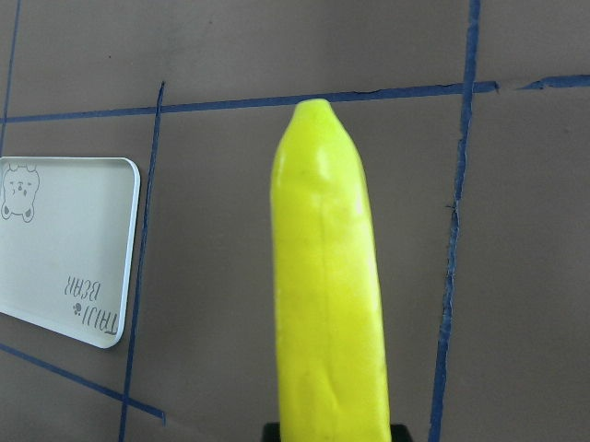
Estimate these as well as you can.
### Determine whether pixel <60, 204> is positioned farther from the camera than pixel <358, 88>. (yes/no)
Yes.

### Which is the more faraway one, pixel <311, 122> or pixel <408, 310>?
Pixel <408, 310>.

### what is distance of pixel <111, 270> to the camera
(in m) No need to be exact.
0.61 meters.

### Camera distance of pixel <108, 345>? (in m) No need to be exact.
0.59 meters.

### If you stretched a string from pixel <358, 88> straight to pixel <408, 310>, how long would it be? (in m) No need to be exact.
0.23 meters.

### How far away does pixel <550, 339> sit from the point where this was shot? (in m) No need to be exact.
0.35 meters.

